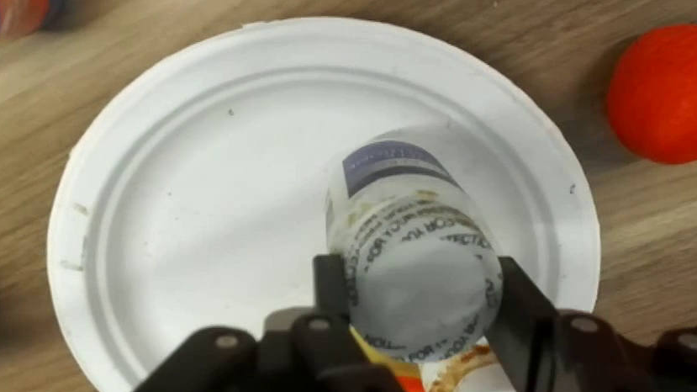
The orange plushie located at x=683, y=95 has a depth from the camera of 19.8 cm.
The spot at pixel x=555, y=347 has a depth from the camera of 12.3 cm.
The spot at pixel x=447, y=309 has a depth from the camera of 15.2 cm.
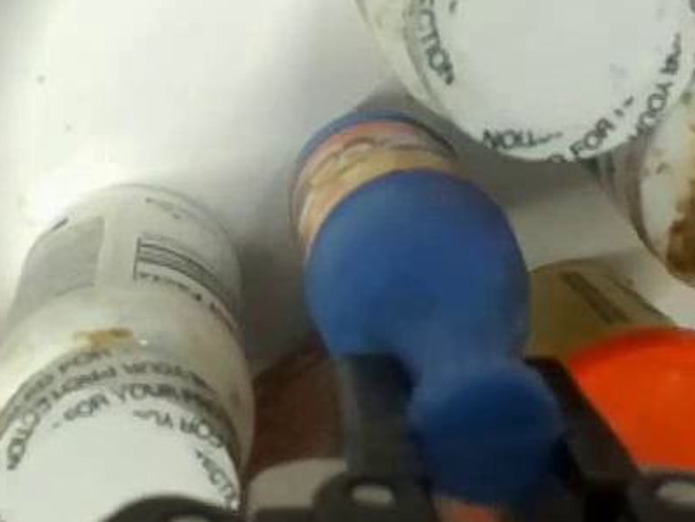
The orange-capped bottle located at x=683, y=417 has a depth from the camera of 23.1 cm.
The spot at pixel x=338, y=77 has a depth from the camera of 25.7 cm.
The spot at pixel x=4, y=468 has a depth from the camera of 18.8 cm.
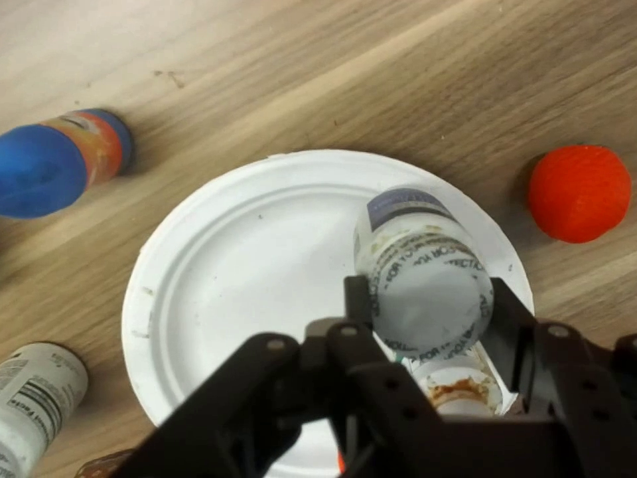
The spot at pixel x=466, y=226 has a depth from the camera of 23.1 cm.
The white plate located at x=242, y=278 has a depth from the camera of 26.6 cm.
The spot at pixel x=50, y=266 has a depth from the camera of 26.7 cm.
